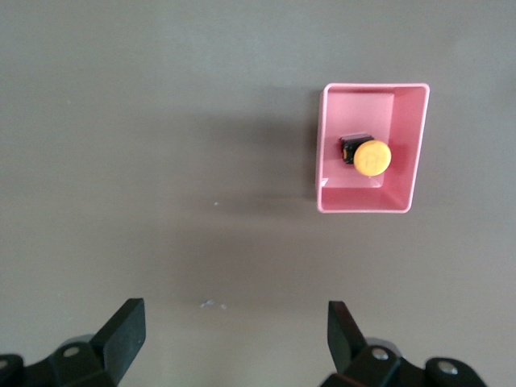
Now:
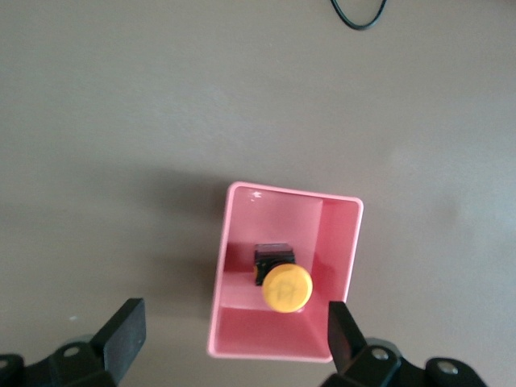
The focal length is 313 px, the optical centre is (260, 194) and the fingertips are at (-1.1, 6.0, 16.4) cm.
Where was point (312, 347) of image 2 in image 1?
[392, 205]
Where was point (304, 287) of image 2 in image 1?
[384, 156]
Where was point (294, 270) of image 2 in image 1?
[376, 143]
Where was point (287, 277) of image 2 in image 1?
[371, 149]
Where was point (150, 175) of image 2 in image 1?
[256, 93]
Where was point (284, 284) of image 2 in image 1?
[369, 154]
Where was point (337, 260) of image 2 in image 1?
[408, 138]
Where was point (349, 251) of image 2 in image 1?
[418, 129]
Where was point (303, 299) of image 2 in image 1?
[384, 165]
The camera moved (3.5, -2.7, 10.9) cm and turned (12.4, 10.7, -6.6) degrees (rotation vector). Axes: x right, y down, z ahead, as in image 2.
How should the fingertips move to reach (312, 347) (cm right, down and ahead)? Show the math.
In image 1: (392, 205)
Lens distortion: small
Corrected for the turn = (392, 205) rotated by (-12.4, -10.7, 6.6) degrees = (325, 283)
Shift in y = 283 − 347 = -64 px
Pixels from centre = 283 − 194 = 89 px
Depth = (focal length × move down − pixels from centre × move ahead) / shift = (313 × (-2.7) − 89 × 10.9) / (-64) = (-845.1 − 970.1) / (-64) = -1815.2 / (-64) = 28.4 cm
Right of the camera = (x − centre x) × depth / focal length = (312 − 260) × 28.4 / 313 = 4.7 cm
Down from the camera = (y − centre y) × depth / focal length = (347 − 194) × 28.4 / 313 = 13.9 cm
From the fingertips = (right, down, depth) − fingertips = (4.7, 13.9, 28.4) − (-1.1, 6.0, 16.4) = (5.8, 7.9, 12.0) cm
Would the fingertips close on that exact spot? no
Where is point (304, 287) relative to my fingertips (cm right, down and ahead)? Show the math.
In image 1: (384, 156)
Lens distortion: small
Corrected for the turn = (384, 156) rotated by (-12.4, -10.7, 6.6) degrees = (320, 235)
Shift in y = 235 − 287 = -52 px
Pixels from centre = 235 − 194 = 41 px
Depth = (focal length × move down − pixels from centre × move ahead) / shift = (313 × (-2.7) − 41 × 10.9) / (-52) = (-845.1 − 446.9) / (-52) = -1292 / (-52) = 24.8 cm
Right of the camera = (x − centre x) × depth / focal length = (304 − 260) × 24.8 / 313 = 3.5 cm
Down from the camera = (y − centre y) × depth / focal length = (287 − 194) × 24.8 / 313 = 7.4 cm
From the fingertips = (right, down, depth) − fingertips = (3.5, 7.4, 24.8) − (-1.1, 6.0, 16.4) = (4.6, 1.4, 8.4) cm
Would the fingertips close on that exact spot? no
